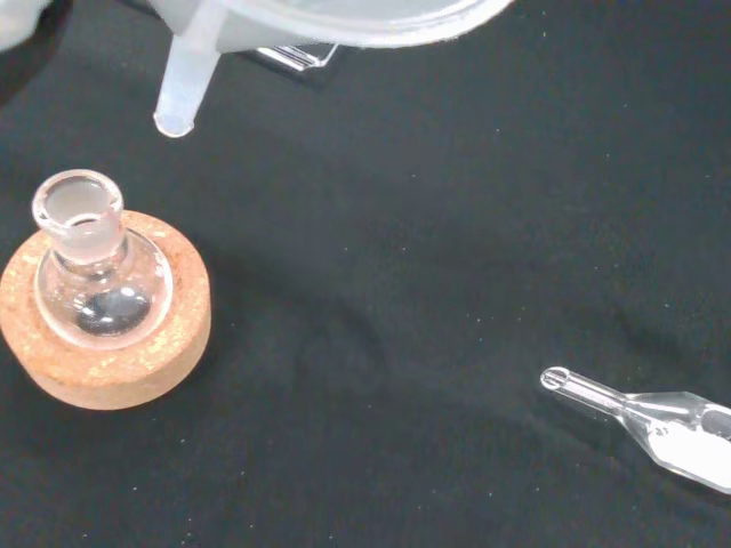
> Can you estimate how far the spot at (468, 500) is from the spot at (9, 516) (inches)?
approx 7.0 inches
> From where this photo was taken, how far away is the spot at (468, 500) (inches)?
Around 11.5 inches.
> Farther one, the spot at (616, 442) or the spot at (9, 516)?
The spot at (616, 442) is further away.
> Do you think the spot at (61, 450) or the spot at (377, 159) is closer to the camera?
Pretty sure it's the spot at (61, 450).
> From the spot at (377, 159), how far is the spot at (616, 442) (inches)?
They're about 7.1 inches apart.
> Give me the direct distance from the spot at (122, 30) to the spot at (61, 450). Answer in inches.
Looks like 8.8 inches.
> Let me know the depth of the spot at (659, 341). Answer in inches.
About 13.7 inches.
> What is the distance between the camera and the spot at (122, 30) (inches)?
I'd estimate 14.8 inches.
